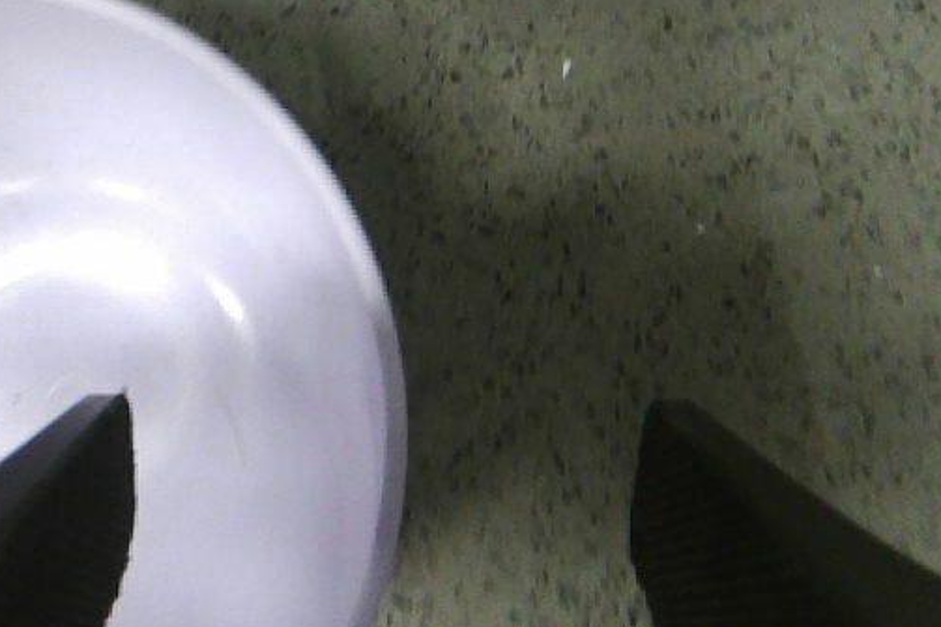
1. Exercise: find the lateral displacement from the fingertips to the bowl.
64 millimetres to the left
2. How far is the bowl from the tool's pointing line, up or down, in the wrist camera image?
11 millimetres up
3. Project the fingertip-to-bowl vector onto the approach axis: how long is it?
71 millimetres
